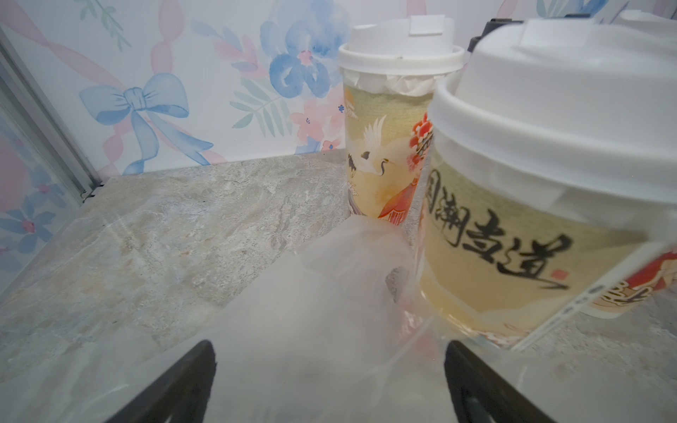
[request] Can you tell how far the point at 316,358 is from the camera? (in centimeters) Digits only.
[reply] 17.8
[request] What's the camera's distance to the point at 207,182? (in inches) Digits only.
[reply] 14.3
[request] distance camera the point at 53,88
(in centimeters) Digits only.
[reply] 33.3
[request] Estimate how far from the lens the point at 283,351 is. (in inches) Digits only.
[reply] 7.2
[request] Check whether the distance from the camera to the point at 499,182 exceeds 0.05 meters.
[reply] yes
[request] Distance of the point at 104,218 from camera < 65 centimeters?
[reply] yes
